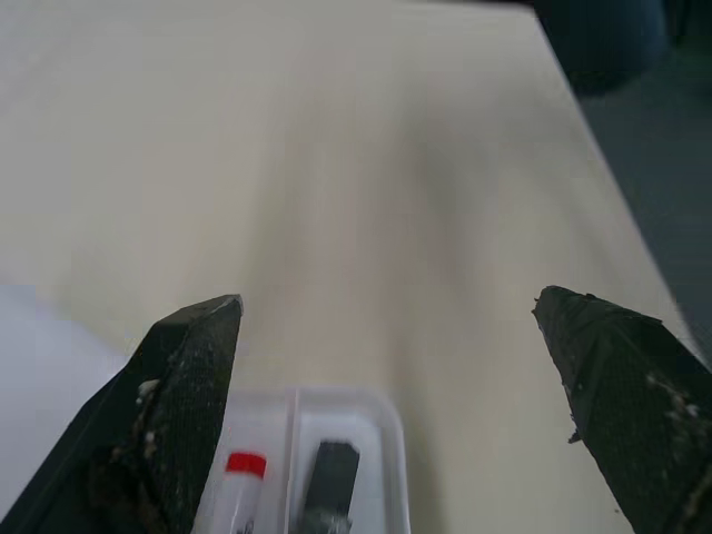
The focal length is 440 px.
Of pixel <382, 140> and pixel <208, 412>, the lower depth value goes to pixel <208, 412>.
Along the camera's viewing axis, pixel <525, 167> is 28 centimeters out.
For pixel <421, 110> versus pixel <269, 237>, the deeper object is pixel <421, 110>.
